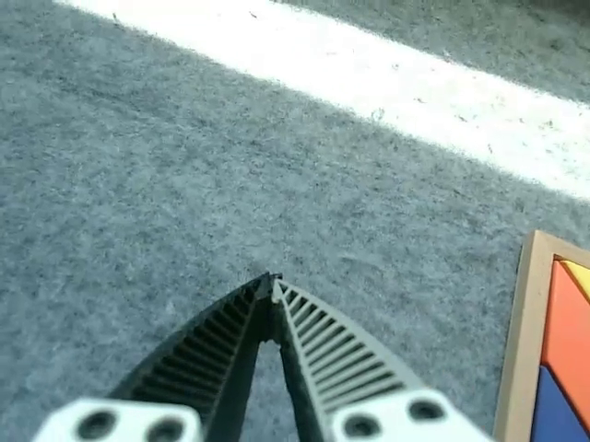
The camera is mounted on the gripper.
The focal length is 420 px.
Which of the spot at pixel x=459, y=386 and the spot at pixel x=372, y=17 is the camera farther from?
Answer: the spot at pixel x=372, y=17
How far from the camera would you say the spot at pixel x=216, y=189 is?
Answer: around 18.7 cm
How far is the spot at pixel x=159, y=285 away from the spot at pixel x=372, y=17?
Answer: around 20.3 cm
what is distance of the spot at pixel x=159, y=285 to the camera
Answer: around 16.5 cm
Camera distance of the spot at pixel x=485, y=75?
Answer: around 24.8 cm
Length of the straight line joining the spot at pixel x=459, y=386 and the spot at pixel x=294, y=55?
Answer: around 18.3 cm
Figure out the depth difference between the spot at pixel x=294, y=55 and the closer spot at pixel x=81, y=261
Answer: around 6.6 cm
